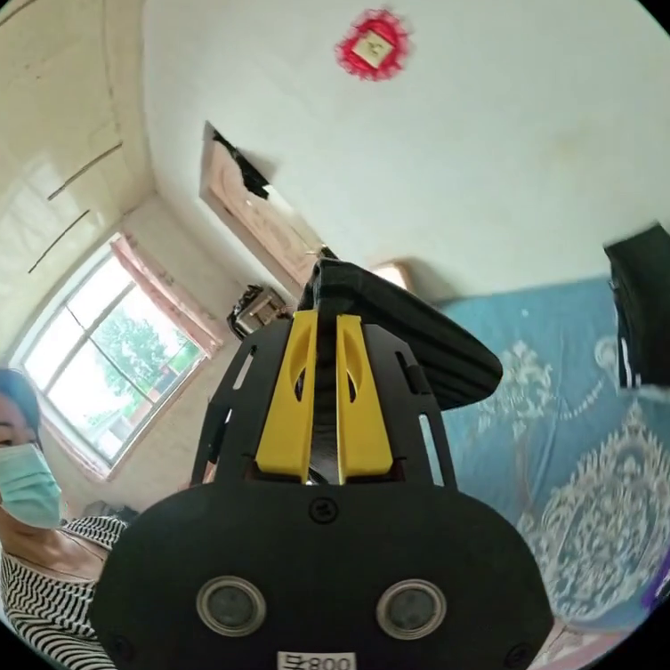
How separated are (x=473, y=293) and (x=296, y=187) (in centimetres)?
95.8

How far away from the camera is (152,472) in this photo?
2465 mm

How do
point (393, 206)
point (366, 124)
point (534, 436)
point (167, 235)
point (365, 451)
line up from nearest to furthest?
point (365, 451), point (534, 436), point (366, 124), point (393, 206), point (167, 235)

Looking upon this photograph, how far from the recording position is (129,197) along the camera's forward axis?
1.854 meters

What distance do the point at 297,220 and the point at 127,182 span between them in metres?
2.043

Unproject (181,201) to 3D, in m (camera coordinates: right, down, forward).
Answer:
(-1.540, -1.318, 1.985)

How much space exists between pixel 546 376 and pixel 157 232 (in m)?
3.370

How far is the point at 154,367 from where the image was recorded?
8.448ft

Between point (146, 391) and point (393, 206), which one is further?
point (146, 391)

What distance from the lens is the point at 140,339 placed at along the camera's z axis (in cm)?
248.6

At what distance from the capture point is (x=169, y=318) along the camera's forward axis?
7.830 feet

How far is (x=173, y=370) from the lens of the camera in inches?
105.19

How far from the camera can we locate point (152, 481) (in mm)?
2453

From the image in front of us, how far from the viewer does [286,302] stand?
7.766 feet

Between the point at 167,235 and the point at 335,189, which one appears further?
the point at 167,235

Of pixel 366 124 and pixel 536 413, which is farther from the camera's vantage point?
pixel 366 124

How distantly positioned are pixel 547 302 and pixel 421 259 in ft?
1.766

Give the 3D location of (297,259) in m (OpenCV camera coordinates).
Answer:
(-0.278, -0.563, 1.793)

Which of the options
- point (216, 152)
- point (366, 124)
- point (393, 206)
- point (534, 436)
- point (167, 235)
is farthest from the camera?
point (167, 235)

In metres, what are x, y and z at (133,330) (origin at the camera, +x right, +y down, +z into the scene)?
(-2.455, -0.017, 2.442)

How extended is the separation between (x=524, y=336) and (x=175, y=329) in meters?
3.223

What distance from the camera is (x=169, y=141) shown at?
1262 millimetres

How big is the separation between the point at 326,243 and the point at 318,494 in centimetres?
138.6
